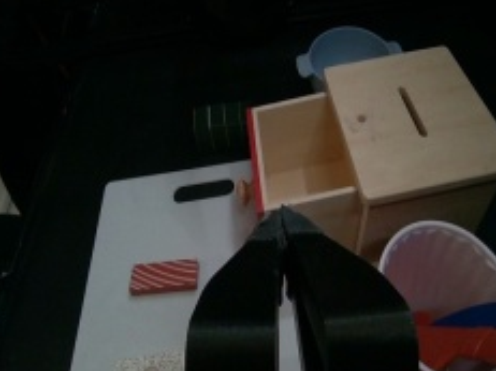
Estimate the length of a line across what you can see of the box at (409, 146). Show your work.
Actual size ≈ 23.9 cm
Edges: (255, 194), (494, 120)
Apparent size = √((494 − 255)² + (194 − 120)²) = 250 px
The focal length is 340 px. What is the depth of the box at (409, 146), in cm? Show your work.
Depth = focal length × actual size ÷ apparent size = 340 × 23.9 ÷ 250 = 32.5 cm
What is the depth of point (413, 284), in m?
0.30
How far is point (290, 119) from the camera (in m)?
0.39
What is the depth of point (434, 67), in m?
0.37
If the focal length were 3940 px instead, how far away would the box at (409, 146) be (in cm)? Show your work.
Depth = focal length × actual size ÷ apparent size = 3940 × 23.9 ÷ 250 = 376.7 cm
